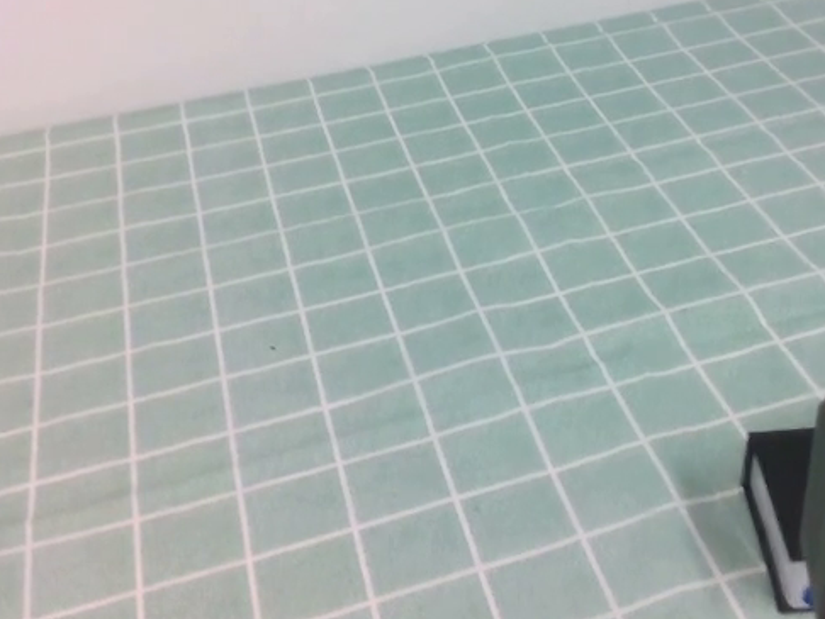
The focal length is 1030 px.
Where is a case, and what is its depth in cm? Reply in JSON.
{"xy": [776, 490], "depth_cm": 42.6}
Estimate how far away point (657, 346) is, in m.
0.545
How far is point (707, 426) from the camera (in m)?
0.500
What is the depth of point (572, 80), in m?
0.769
